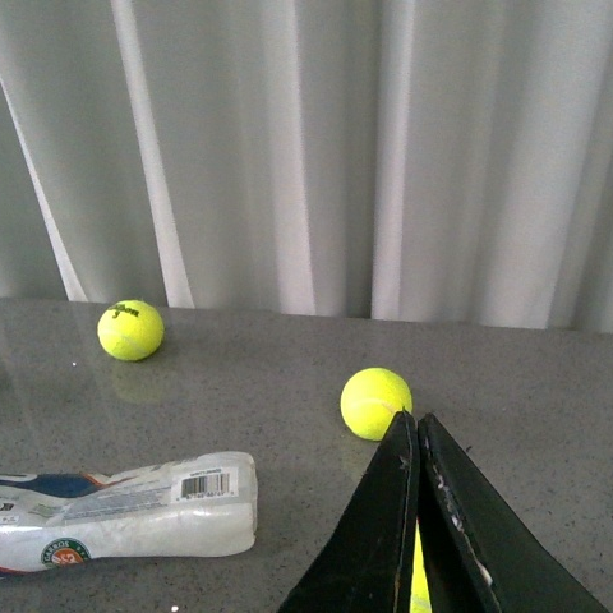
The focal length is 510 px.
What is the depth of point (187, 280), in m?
0.671
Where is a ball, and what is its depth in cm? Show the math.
Location: (129, 326)
Edge pixels: (130, 300), (130, 360)
Span in the image = 360 − 300 = 60 px
Real span ≈ 6.8 cm
Depth = focal length × real span / span in the image = 510 × 6.8 / 60 = 57.8 cm
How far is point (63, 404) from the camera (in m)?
0.528
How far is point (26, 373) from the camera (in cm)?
57.2
